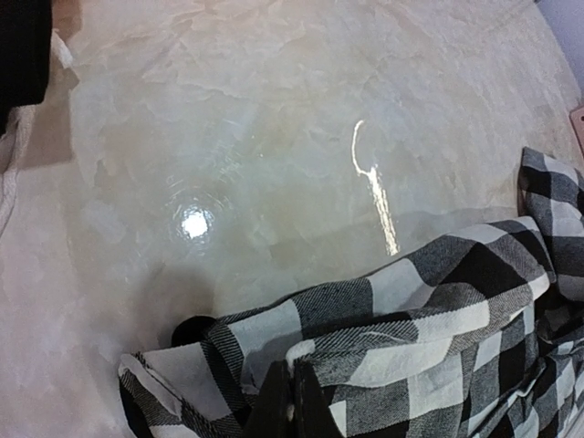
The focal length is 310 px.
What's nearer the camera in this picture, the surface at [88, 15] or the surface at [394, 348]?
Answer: the surface at [394, 348]
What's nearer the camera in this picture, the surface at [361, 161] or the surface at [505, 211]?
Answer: the surface at [361, 161]
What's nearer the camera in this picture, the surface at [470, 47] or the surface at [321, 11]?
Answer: the surface at [321, 11]
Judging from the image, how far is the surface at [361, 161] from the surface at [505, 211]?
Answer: Best guess: 0.153m.
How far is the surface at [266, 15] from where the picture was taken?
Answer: The depth is 0.178m.
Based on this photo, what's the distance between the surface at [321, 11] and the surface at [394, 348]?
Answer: Around 0.219m, point to point.
